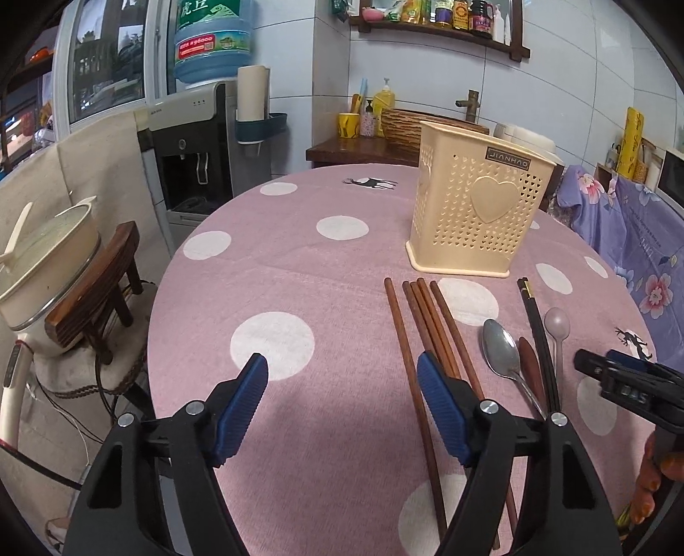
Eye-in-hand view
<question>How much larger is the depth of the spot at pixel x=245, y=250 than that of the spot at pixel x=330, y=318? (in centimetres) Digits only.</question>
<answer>7.5</answer>
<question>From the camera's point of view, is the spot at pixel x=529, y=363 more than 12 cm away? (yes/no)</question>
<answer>Yes</answer>
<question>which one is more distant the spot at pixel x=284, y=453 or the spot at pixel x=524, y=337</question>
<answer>spot at pixel x=524, y=337</answer>
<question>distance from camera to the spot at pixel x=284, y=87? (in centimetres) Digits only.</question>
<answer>66.7</answer>
